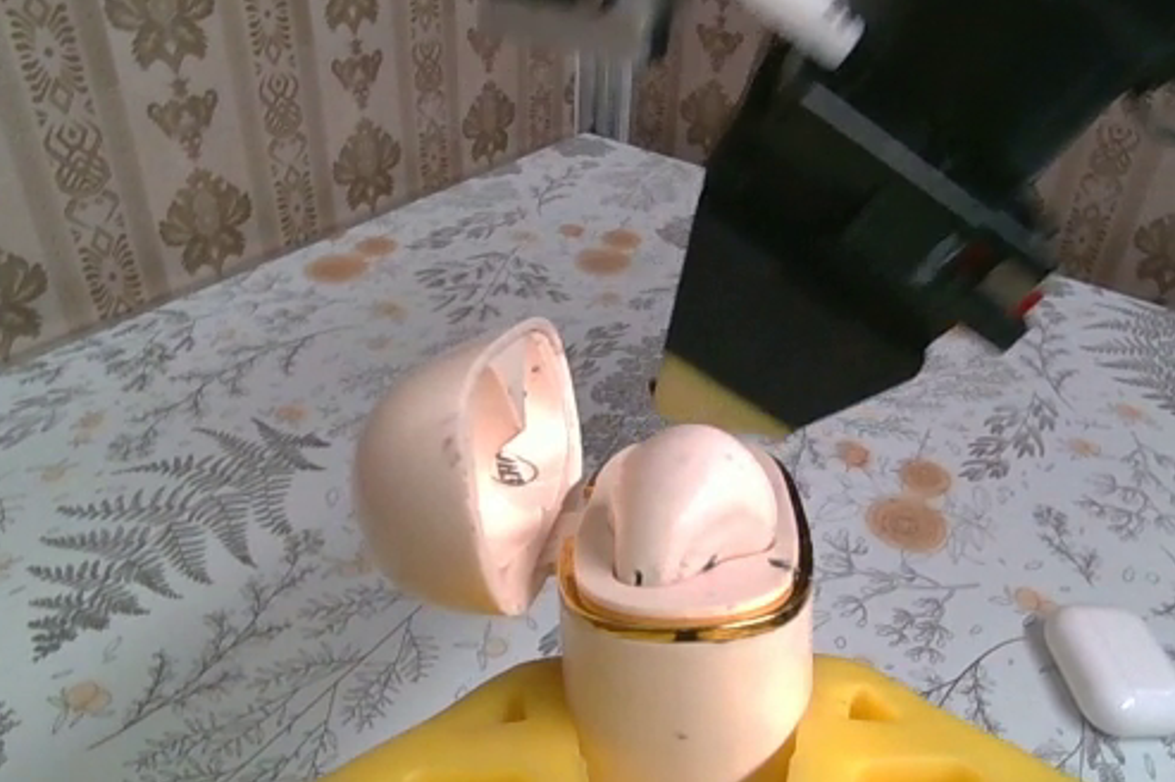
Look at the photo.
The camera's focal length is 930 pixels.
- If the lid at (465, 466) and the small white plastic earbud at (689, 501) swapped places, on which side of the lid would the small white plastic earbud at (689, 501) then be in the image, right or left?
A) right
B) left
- B
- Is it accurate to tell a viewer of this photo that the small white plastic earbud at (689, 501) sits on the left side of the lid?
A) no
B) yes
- A
